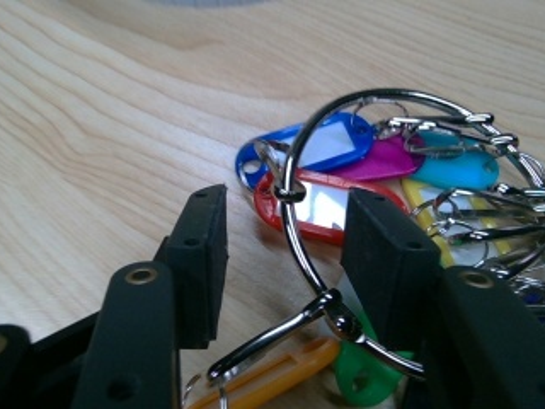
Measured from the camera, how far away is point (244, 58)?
0.505 feet

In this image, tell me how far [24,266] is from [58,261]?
0.036 ft

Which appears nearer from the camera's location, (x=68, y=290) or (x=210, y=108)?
(x=68, y=290)

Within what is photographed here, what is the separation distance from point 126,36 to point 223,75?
0.162ft

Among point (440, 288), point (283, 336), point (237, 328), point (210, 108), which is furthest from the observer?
point (210, 108)

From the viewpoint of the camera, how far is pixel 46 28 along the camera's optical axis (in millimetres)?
161

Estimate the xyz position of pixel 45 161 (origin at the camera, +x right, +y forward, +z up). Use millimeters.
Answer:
(-83, 132, 16)

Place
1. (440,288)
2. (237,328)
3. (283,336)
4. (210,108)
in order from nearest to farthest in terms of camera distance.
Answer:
(440,288), (283,336), (237,328), (210,108)

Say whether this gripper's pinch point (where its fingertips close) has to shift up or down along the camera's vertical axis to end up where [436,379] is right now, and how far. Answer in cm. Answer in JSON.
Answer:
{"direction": "down", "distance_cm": 2.3}

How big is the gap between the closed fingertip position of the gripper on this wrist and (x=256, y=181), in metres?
0.02

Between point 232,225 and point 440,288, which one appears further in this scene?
point 232,225

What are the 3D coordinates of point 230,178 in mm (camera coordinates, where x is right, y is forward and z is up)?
(-15, 130, 9)

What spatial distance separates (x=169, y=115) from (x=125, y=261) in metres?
0.06

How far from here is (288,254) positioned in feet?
0.39

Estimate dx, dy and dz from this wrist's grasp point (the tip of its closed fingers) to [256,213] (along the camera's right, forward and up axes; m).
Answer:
(-0.009, 0.012, 0.003)

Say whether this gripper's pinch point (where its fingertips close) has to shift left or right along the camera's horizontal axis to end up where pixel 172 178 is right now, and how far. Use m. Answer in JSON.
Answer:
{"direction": "left", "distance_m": 0.039}

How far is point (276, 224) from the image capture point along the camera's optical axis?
0.376 feet

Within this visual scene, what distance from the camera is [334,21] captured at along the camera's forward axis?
0.16 metres

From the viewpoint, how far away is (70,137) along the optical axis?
13.6 cm

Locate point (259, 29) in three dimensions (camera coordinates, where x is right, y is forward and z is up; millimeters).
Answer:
(-6, 161, 76)

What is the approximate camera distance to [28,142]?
0.14 m

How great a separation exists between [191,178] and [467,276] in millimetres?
92

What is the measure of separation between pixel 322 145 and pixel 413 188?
0.03 metres

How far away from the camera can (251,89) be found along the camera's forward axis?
0.482 feet

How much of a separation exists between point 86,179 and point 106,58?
0.06 metres

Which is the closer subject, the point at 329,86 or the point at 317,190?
the point at 317,190

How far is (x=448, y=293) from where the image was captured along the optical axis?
6.4cm
